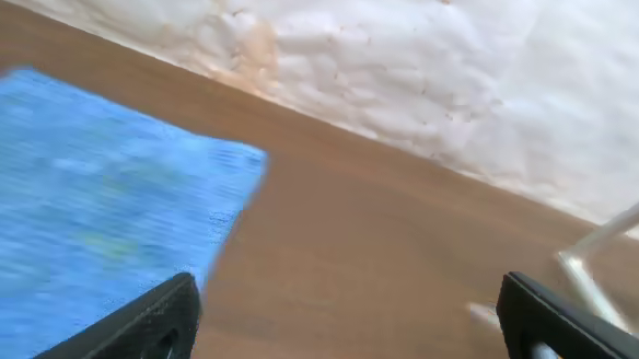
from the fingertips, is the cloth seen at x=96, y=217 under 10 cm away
nope
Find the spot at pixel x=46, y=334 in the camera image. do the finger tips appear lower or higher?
higher
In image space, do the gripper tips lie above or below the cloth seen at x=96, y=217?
below
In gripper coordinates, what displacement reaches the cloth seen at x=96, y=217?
left 20.8 cm, down 9.2 cm, forward 15.2 cm
